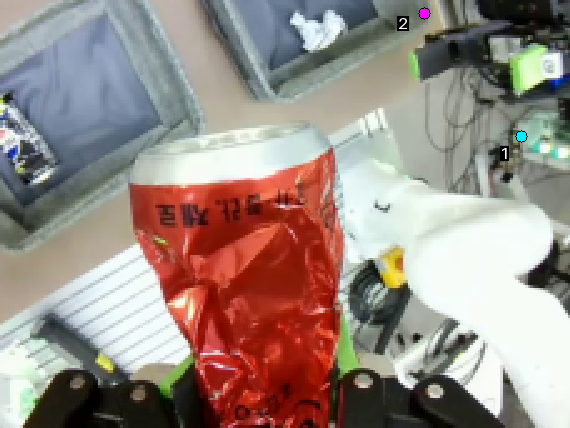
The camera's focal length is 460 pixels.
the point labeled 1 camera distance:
2237 millimeters
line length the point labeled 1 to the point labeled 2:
1963 millimeters
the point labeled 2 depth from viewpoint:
605 millimeters
